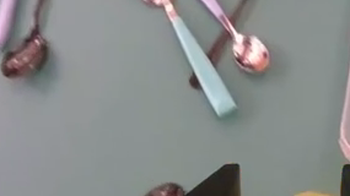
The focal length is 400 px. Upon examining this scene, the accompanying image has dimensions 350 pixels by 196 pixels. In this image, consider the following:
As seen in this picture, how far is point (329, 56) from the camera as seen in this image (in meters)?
0.342

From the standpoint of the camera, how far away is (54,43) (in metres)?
0.424

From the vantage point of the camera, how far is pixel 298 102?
336 millimetres

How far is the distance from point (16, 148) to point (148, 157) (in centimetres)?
12.5

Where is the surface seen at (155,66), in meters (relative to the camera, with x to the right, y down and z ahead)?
(-0.016, -0.029, 0.385)

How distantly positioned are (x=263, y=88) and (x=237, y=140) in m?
0.052

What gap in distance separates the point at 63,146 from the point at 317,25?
25.7cm

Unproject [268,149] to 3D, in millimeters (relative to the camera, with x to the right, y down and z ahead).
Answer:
(79, 44, 330)

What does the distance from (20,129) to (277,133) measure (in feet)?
0.780

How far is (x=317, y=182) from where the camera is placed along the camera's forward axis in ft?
1.016

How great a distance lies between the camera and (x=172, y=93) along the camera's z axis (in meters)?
0.371

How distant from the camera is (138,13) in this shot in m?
0.410

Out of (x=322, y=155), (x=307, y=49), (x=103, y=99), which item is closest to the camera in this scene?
(x=322, y=155)

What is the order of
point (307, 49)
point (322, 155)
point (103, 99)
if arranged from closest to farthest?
point (322, 155) → point (307, 49) → point (103, 99)

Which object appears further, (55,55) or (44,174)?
(55,55)

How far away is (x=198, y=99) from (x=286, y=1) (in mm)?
127

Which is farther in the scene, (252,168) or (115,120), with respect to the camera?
(115,120)

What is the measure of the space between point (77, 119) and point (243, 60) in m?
0.161

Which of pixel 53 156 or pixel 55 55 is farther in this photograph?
pixel 55 55

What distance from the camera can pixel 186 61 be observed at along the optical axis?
0.379 metres

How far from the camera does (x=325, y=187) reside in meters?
0.306

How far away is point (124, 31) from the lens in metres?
0.408

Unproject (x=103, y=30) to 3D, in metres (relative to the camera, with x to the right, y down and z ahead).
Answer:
(-0.067, -0.067, 0.414)
